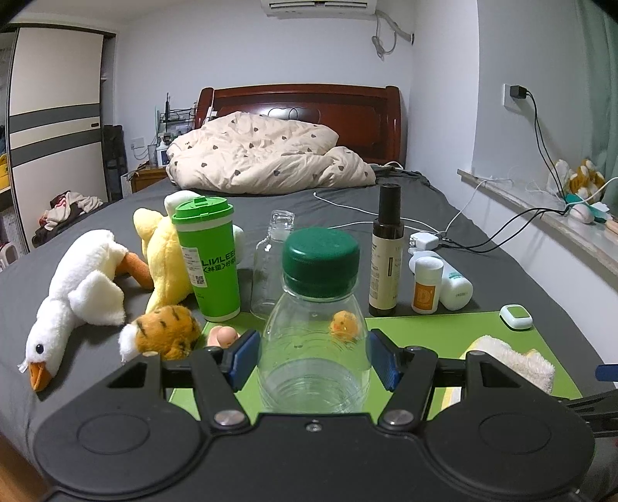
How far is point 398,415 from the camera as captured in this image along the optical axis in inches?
2.38

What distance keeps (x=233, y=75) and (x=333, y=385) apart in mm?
2398

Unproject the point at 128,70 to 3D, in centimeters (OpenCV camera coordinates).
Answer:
(-173.7, -180.6, 176.7)

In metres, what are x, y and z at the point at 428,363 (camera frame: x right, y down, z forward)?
(0.038, 0.033, 0.088)

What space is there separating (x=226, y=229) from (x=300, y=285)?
294 millimetres

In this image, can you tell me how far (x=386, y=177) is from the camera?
1.46 meters

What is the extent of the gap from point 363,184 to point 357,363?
1.22 metres

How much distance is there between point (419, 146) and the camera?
1.64 meters

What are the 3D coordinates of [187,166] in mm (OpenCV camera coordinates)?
(-540, -414, 1067)

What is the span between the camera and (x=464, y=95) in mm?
910

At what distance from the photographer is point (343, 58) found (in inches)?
68.15

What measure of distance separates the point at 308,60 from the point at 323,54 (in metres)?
0.12

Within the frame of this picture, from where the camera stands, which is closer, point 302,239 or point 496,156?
point 302,239

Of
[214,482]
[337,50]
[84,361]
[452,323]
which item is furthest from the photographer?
[337,50]

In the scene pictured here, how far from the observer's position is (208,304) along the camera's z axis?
40.0 centimetres

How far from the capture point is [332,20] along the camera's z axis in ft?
5.19

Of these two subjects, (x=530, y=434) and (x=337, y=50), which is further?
(x=337, y=50)

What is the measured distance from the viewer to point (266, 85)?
1819 mm

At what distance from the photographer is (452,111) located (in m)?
1.06

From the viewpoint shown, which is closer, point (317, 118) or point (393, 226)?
point (393, 226)

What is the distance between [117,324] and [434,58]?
1795 millimetres

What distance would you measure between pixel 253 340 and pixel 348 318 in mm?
44

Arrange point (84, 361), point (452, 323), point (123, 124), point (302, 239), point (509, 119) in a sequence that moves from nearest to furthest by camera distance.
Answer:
1. point (302, 239)
2. point (84, 361)
3. point (452, 323)
4. point (509, 119)
5. point (123, 124)
